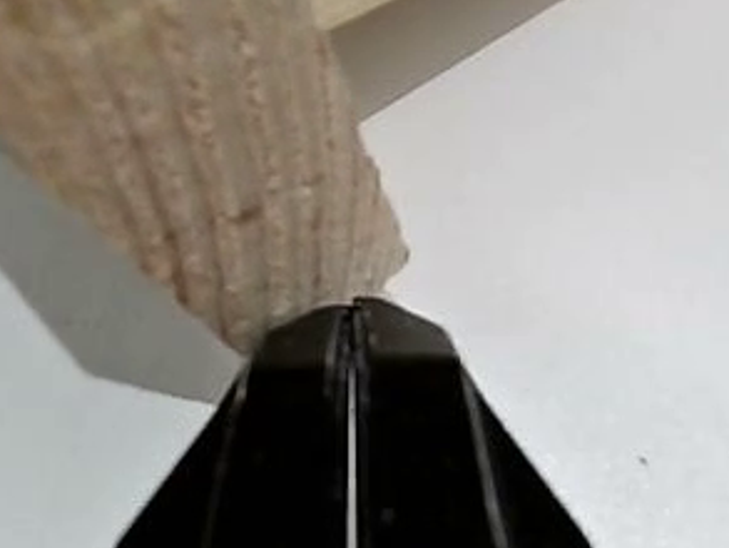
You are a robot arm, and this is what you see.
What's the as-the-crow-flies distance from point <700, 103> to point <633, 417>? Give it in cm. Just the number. 5.6
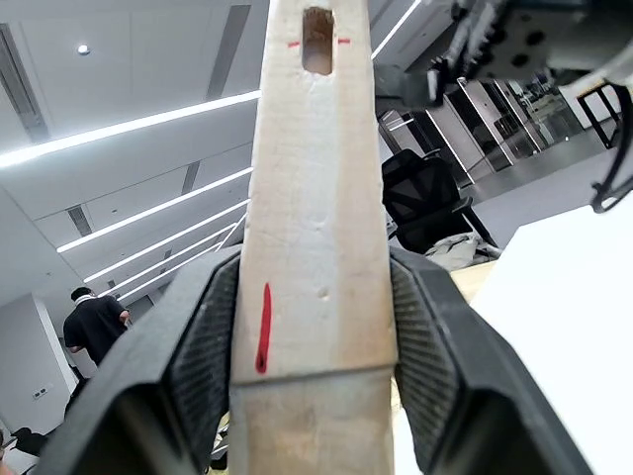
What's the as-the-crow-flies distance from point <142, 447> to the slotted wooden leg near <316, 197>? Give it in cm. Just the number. 6.6
